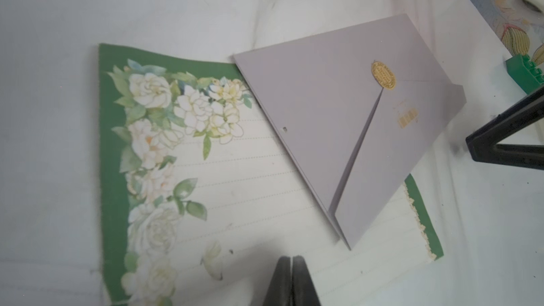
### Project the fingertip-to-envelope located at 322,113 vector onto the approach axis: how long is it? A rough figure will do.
7 cm

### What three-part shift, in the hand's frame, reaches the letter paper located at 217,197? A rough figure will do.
Left 3 cm / up 3 cm / forward 1 cm

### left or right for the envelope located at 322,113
Right

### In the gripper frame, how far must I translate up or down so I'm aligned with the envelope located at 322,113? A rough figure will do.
Up 4 cm

